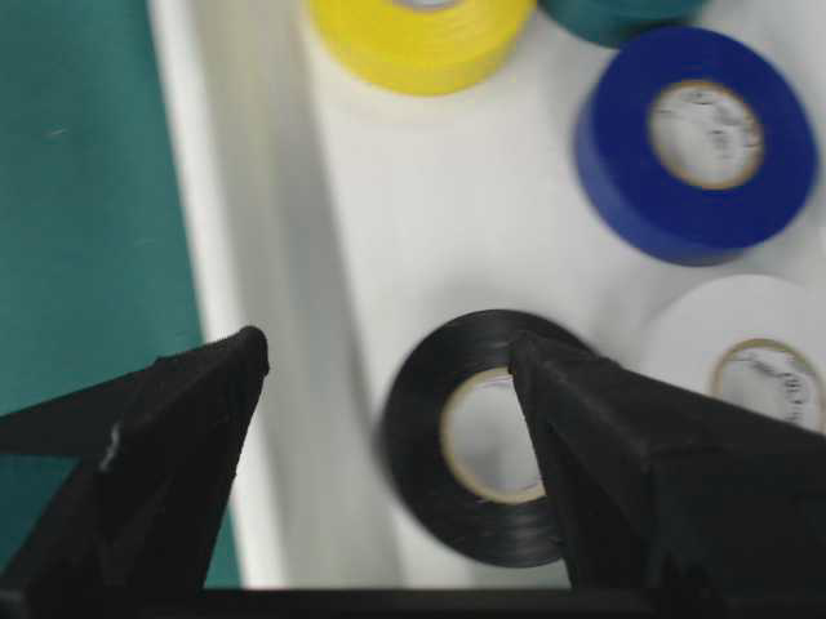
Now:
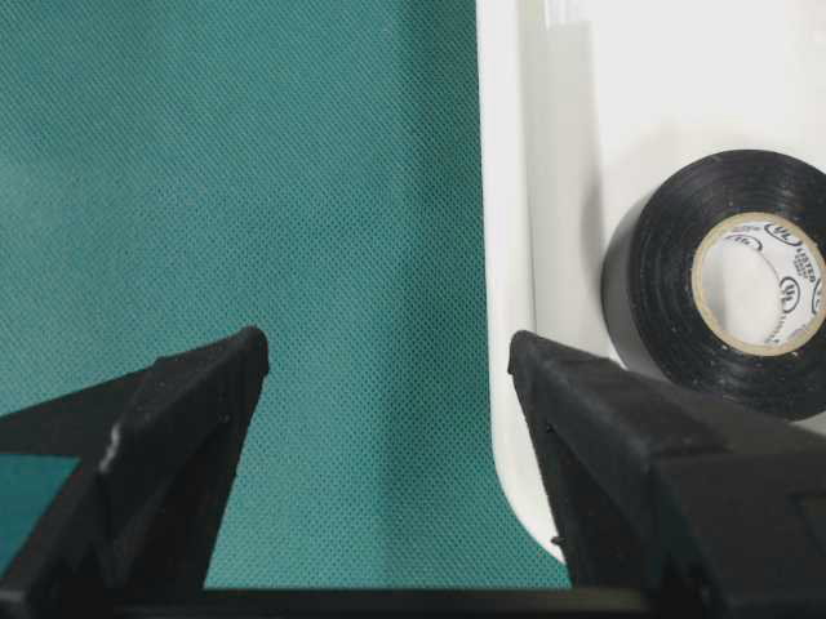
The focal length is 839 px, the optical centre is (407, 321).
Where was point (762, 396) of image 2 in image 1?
[526, 542]
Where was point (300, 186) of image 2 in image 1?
hidden
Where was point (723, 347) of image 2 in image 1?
[484, 501]
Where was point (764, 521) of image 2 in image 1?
on the gripper
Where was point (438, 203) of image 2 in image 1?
hidden
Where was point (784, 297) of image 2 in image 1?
hidden
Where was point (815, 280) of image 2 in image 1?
hidden
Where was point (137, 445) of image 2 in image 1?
on the gripper
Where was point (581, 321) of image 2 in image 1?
[362, 488]
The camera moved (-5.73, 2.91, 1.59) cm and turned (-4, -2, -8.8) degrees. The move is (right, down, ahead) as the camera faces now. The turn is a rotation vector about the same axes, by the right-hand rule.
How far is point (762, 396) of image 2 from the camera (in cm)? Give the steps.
Match in image 1: (526, 542)
Lens distortion: small
Corrected for the turn = (526, 542) rotated by (4, 2, 8.8) degrees = (523, 499)
Parallax in x = 523 - 762 = -239 px
Pixels from centre = 523 - 407 = 116 px
Depth = (focal length × move right - pixels from centre × move ahead) / parallax = (839 × (-5.73) - 116 × 1.59) / (-239) = (-4807.47 - 184.44) / (-239) = -4991.91 / (-239) = 20.9 cm
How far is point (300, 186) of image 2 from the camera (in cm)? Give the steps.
Match in image 1: hidden, so can't triangulate
Depth ≈ 22.6 cm
